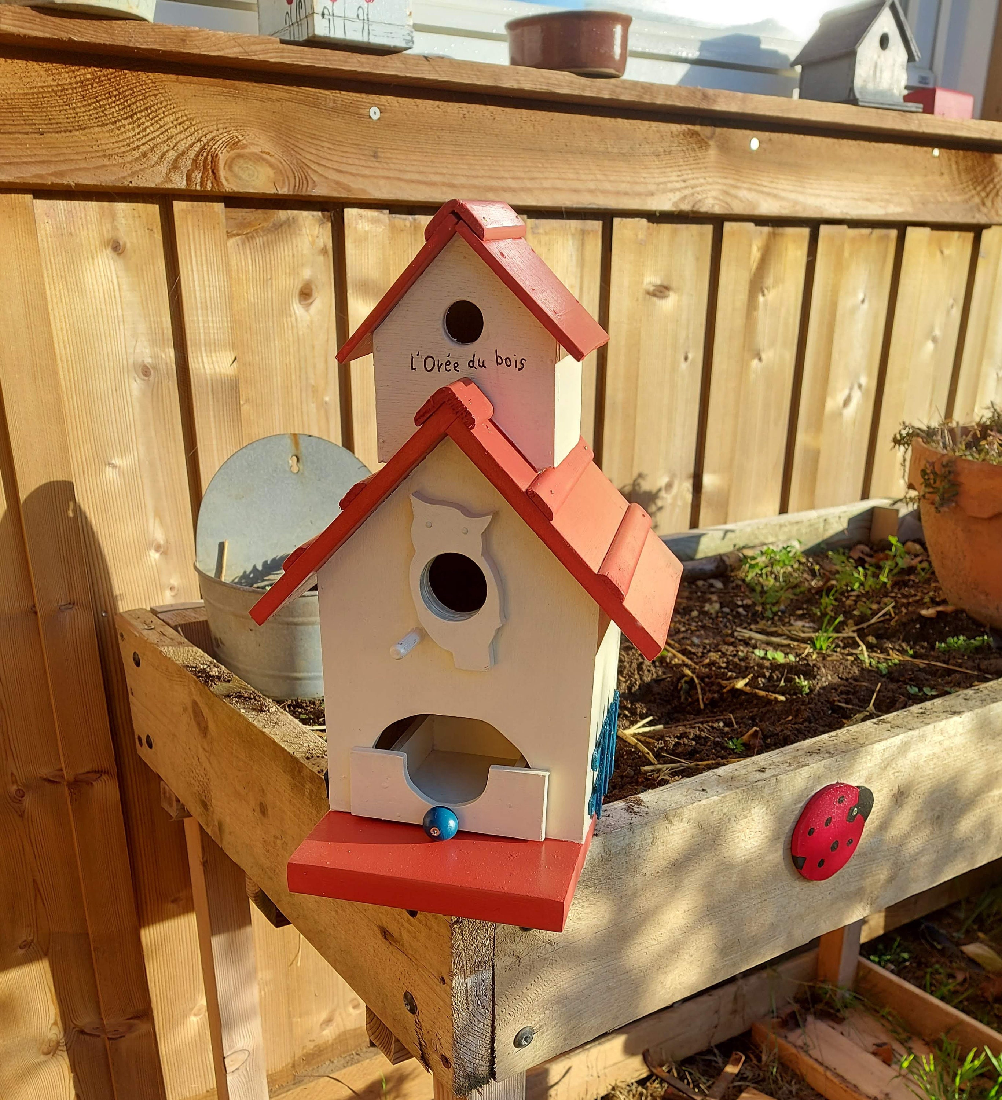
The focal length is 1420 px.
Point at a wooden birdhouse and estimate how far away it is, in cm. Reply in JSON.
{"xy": [472, 597], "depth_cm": 92.0}
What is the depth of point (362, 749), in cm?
90.1
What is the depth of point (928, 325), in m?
1.884
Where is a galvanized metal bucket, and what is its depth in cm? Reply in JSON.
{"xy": [259, 549], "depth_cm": 123.5}
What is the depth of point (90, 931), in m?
1.373
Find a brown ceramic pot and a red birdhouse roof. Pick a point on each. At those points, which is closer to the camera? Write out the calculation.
Brown ceramic pot: at (571, 42), depth ≈ 140.5 cm
Red birdhouse roof: at (541, 504), depth ≈ 82.3 cm
Depths: 82.3 < 140.5
Answer: red birdhouse roof
